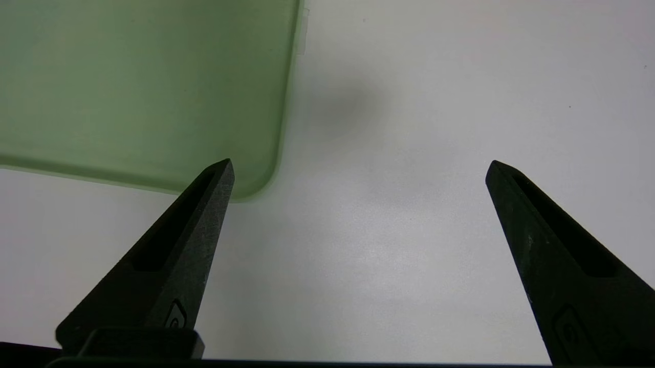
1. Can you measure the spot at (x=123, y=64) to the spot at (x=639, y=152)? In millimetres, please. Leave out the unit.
380
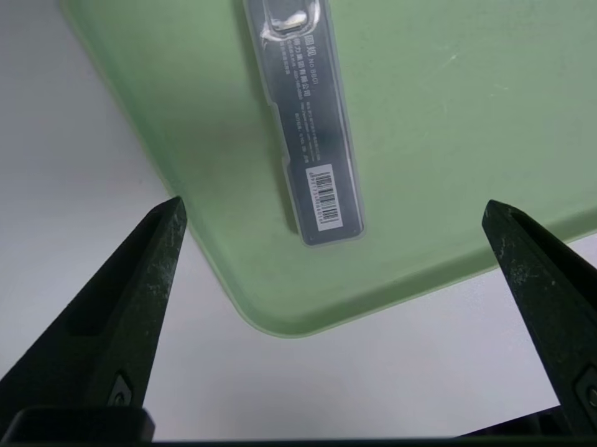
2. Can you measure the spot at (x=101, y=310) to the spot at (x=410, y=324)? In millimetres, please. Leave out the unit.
208
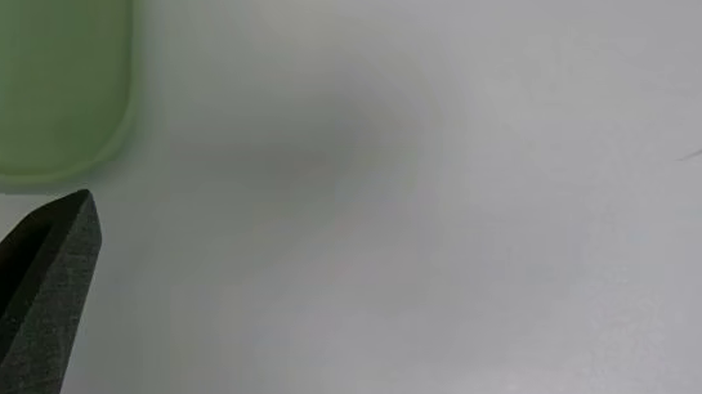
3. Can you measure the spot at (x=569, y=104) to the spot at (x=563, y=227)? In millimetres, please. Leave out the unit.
42
